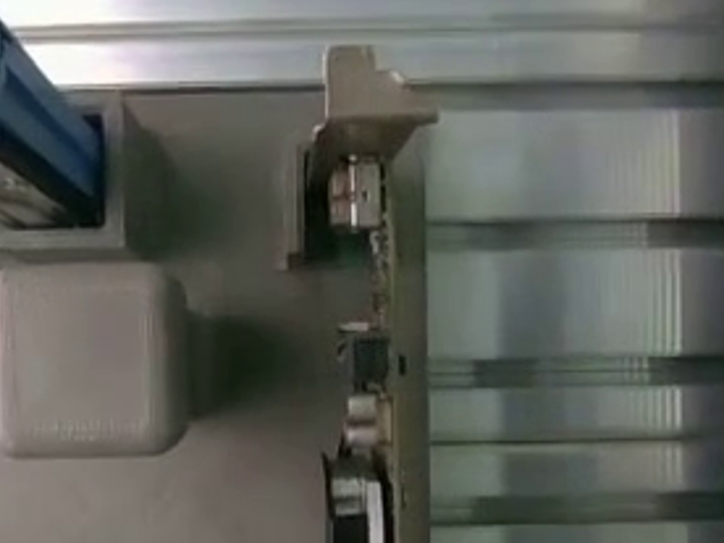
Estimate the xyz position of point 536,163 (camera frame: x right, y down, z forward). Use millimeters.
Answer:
(49, -30, 305)

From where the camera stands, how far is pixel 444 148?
0.999ft

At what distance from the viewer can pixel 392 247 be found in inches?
8.65

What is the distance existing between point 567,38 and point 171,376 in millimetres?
196

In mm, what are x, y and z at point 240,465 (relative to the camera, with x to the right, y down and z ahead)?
(-35, 55, 288)

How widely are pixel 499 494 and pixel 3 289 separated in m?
0.183

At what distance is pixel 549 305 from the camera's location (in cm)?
30.2

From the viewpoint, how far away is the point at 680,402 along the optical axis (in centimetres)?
30.1

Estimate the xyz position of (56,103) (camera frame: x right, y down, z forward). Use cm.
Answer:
(-6.3, -3.4, 21.6)

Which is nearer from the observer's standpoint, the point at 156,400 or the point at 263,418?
the point at 156,400

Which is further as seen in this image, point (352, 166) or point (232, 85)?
point (232, 85)

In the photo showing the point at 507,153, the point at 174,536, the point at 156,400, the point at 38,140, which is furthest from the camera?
the point at 507,153

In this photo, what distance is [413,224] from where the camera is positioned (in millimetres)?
292

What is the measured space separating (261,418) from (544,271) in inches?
3.60

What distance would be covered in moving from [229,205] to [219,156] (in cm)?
1.4

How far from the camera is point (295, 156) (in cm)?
25.7

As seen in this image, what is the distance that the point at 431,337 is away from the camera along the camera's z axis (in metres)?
0.300

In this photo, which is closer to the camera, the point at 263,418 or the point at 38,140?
the point at 38,140

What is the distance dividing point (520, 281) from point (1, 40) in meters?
0.169

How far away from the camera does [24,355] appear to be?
150 millimetres

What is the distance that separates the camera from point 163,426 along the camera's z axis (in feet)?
0.495

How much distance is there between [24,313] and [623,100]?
0.681 ft

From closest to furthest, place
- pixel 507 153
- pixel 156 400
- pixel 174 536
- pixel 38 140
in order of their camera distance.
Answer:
pixel 156 400 < pixel 38 140 < pixel 174 536 < pixel 507 153
